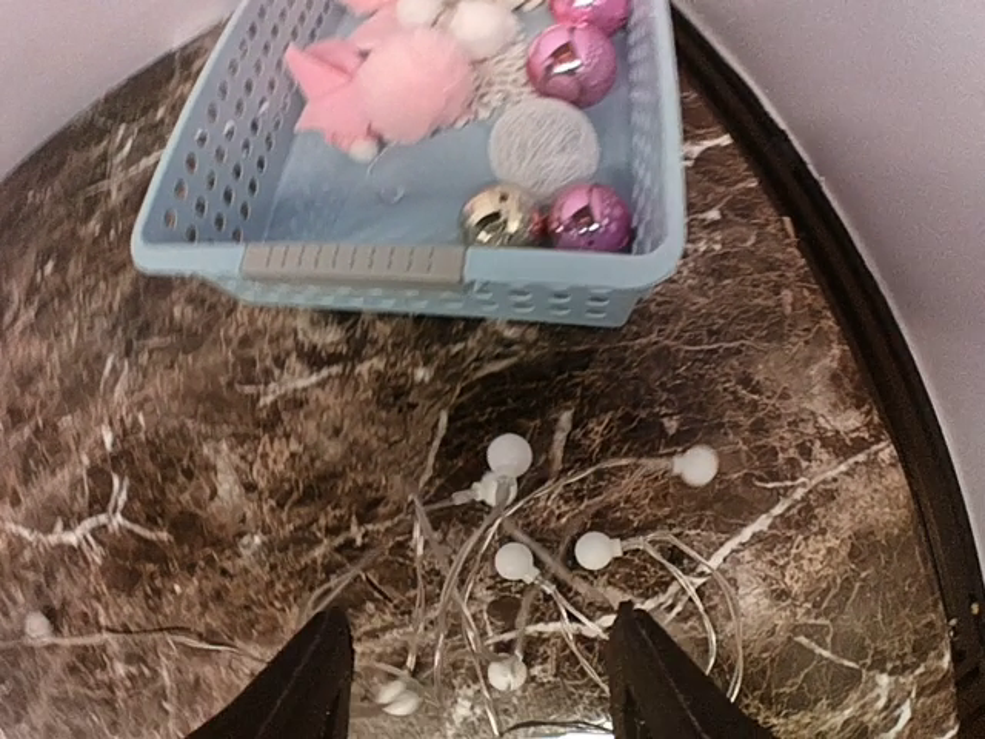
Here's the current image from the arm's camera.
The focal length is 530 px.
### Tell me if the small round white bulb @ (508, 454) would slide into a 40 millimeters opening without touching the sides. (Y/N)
Y

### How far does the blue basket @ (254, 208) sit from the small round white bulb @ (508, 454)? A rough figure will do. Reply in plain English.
About 182 millimeters, straight-line.

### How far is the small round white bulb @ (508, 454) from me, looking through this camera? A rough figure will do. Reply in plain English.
It's roughly 221 millimeters from the lens.

